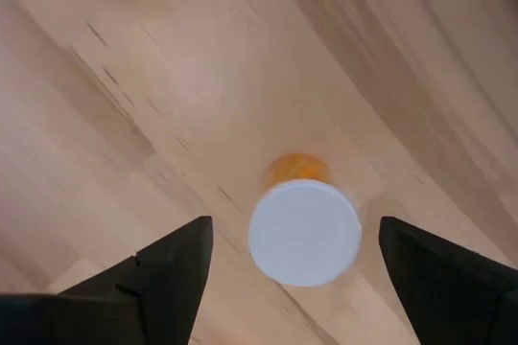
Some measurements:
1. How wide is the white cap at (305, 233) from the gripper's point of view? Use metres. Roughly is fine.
0.04 m.
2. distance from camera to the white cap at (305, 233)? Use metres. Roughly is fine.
0.12 m.
